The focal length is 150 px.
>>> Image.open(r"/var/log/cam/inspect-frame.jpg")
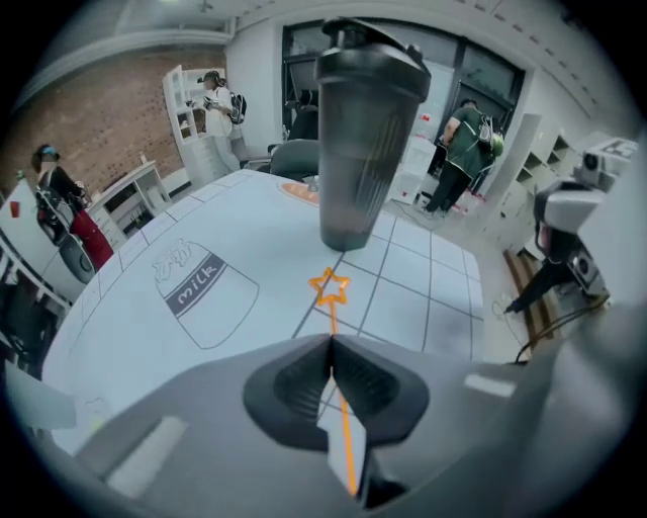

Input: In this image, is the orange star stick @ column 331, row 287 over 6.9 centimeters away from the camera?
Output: Yes
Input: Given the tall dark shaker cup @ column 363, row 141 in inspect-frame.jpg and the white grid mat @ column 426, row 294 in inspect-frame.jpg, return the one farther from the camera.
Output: The white grid mat
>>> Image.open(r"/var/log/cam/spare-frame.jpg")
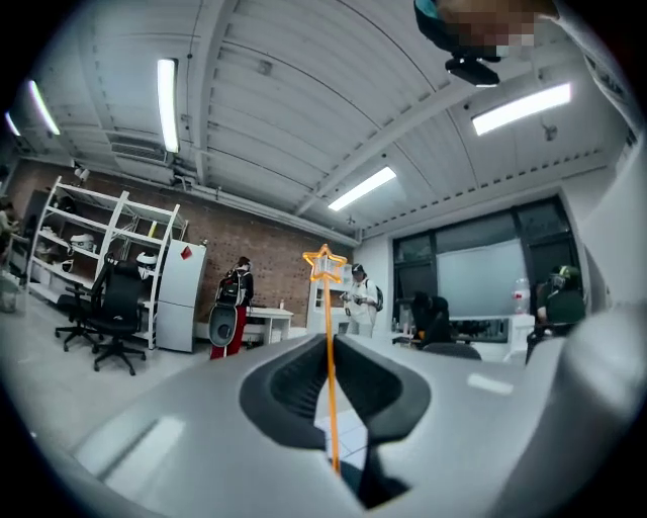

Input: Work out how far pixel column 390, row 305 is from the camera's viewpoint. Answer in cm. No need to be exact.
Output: Roughly 319 centimeters
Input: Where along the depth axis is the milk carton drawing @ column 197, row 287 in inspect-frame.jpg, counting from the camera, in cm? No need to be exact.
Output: Roughly 15 centimeters
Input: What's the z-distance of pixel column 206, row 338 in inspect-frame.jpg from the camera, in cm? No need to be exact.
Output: Roughly 12 centimeters
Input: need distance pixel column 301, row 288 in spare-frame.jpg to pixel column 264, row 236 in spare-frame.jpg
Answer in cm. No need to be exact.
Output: Roughly 136 centimeters
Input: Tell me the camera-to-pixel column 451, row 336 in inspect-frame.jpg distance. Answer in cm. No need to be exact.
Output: Roughly 13 centimeters
